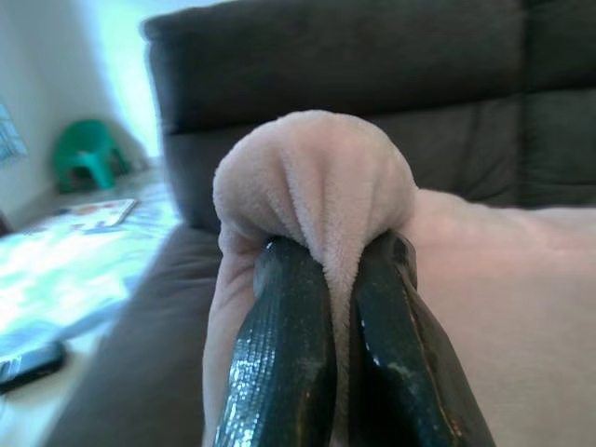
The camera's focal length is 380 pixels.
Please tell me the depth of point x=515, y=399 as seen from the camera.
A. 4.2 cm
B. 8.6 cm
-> B. 8.6 cm
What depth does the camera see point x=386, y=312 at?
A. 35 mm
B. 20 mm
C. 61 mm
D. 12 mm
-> C. 61 mm
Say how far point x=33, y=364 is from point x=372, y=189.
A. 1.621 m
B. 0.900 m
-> B. 0.900 m
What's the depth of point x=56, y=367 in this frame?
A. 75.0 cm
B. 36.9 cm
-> A. 75.0 cm
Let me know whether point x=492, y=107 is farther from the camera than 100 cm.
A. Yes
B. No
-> B. No
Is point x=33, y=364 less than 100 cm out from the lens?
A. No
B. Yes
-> B. Yes
